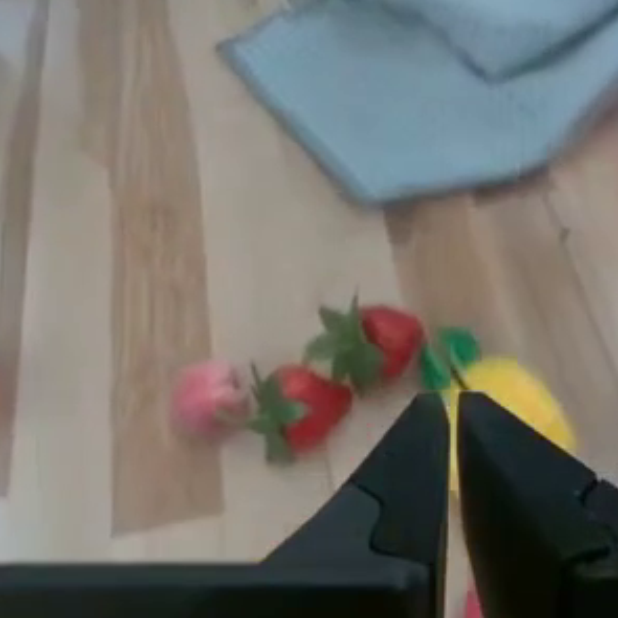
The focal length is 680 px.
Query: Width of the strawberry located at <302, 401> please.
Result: Approx. 0.035 m
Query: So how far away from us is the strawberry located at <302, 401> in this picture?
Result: Approx. 0.255 m
